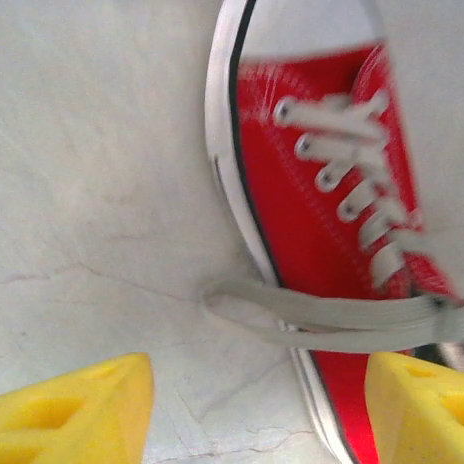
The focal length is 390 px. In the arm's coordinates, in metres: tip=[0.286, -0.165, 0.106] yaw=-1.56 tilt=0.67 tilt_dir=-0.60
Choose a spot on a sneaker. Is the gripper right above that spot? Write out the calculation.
Sneaker: pixel (307, 144)
Spot straight below the gripper: (175, 320)
Error right in the image ≈ 0.045 m
Error up in the image ≈ 0.074 m
Image right, in the arm's axes = (cos(yaw), sin(yaw)) = (cos(-1.56), sin(-1.56)) = (0.011, -1.000)
Image up, in the arm's axes = (-sin(yaw), cos(yaw)) = (1.000, 0.011)
Move = error right × image right + error up × image up = 0.045 × (0.011, -1.000) + 0.074 × (1.000, 0.011) = (0.074, -0.044) m
Goal = tip + move = (0.286, -0.165) + (0.074, -0.044) = (0.360, -0.209) m
Distance to move = √(0.074² + (-0.044)²) = 0.086 m
Lined up (within 0.02 m)? 0.086 ≥ 0.02, so no
